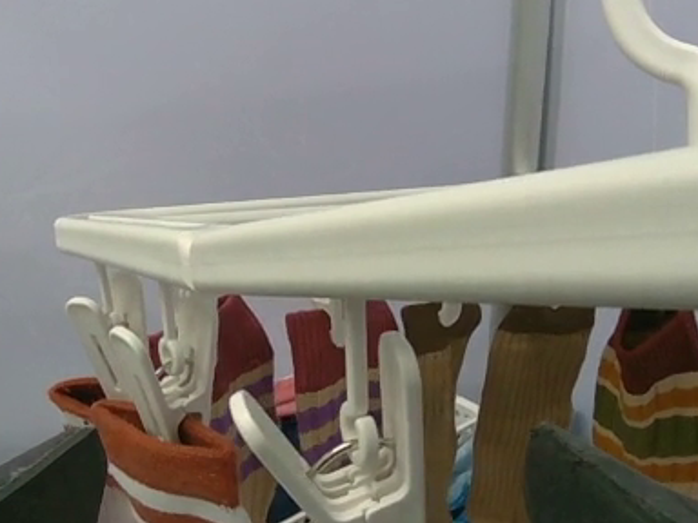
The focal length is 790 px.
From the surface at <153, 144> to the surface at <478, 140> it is 0.351 m.
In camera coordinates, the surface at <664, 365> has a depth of 0.439 m.
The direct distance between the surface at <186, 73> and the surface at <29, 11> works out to 0.158 m.
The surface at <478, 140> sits 0.887 m from the camera.
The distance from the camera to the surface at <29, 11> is 0.774 m.
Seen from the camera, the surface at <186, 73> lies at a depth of 0.815 m.
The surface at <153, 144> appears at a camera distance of 0.833 m.
